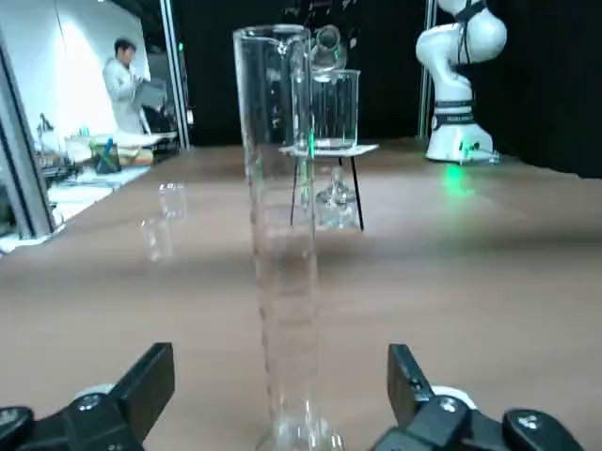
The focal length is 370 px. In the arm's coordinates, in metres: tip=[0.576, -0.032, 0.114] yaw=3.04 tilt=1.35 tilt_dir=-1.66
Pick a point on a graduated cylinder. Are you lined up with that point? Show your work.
Graduated cylinder: at (282, 235)
Spot straight below the gripper: below the image
Offset right in the image ≈ 0.002 m
Offset up in the image ≈ 0.024 m
Image right, in the arm's axes = (cos(yaw), sin(yaw)) = (cos(3.04), sin(3.04)) = (-0.995, 0.101)
Image up, in the arm's axes = (-sin(yaw), cos(yaw)) = (-0.101, -0.995)
Move = offset right × image right + offset up × image up = 0.002 × (-0.995, 0.101) + 0.024 × (-0.101, -0.995) = (-0.004, -0.024) m
Goal = tip + move = (0.576, -0.032) + (-0.004, -0.024) = (0.572, -0.056) m
Length of the move = √((-0.004)² + (-0.024)²) = 0.024 m
Lined up (within 0.02 m)? 0.024 ≥ 0.02, so no
